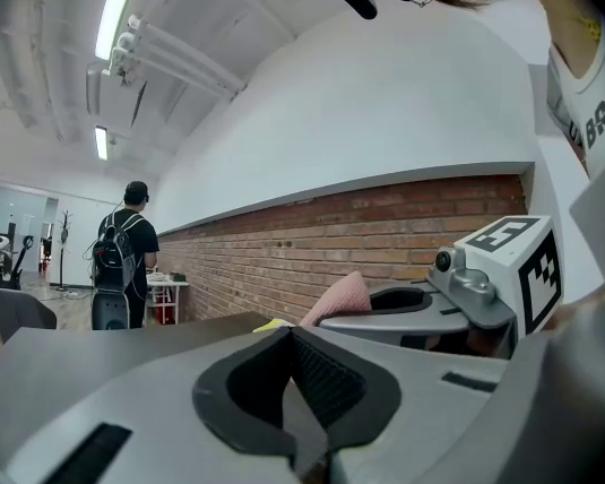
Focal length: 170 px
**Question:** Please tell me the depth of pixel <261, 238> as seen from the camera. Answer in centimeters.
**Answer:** 107 cm

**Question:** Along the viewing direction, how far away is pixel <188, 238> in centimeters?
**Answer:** 189 cm

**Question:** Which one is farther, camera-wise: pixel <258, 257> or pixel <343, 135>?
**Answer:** Pixel <258, 257>

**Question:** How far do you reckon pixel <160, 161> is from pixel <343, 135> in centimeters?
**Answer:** 440 cm

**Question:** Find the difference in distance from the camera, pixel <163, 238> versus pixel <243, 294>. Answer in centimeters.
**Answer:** 171 cm

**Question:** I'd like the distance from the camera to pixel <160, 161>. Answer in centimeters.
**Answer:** 297 cm

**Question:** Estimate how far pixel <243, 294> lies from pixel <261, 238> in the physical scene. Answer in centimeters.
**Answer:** 43 cm

